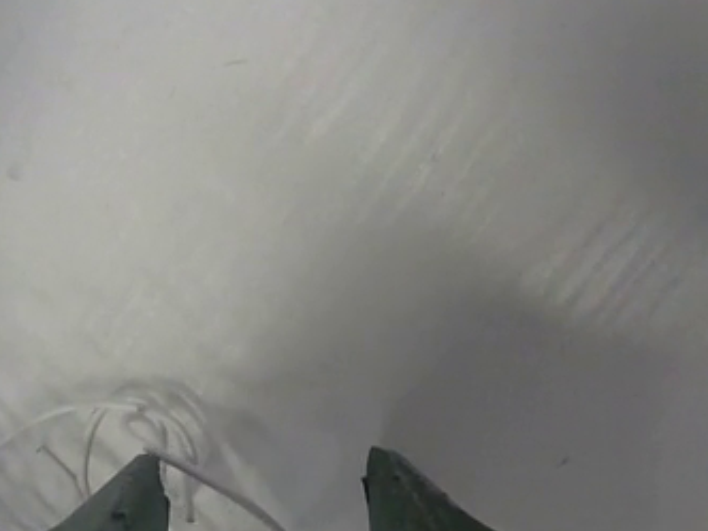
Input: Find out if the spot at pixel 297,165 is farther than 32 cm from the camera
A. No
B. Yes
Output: A.
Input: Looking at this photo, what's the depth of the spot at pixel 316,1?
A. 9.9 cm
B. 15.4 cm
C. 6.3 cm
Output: B.
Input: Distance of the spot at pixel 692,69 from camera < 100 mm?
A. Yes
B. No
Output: B.
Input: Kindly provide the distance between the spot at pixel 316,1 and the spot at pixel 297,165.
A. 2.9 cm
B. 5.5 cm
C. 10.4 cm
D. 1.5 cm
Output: A.
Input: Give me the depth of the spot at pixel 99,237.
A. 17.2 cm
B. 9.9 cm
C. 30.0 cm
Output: A.
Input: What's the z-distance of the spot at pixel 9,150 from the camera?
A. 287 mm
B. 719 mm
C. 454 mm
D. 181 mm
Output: D.
